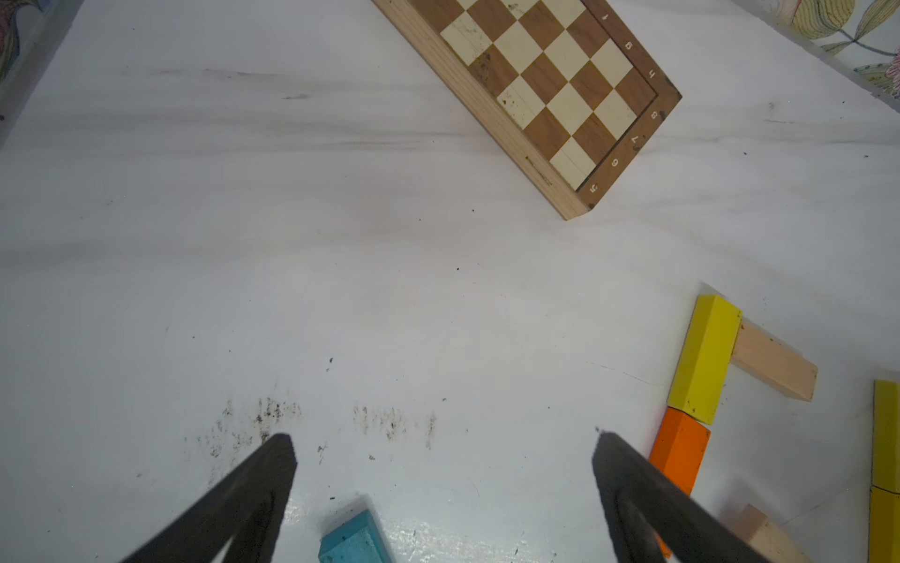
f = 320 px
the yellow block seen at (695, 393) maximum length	8.8 centimeters
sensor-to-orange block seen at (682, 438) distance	22.8 centimeters
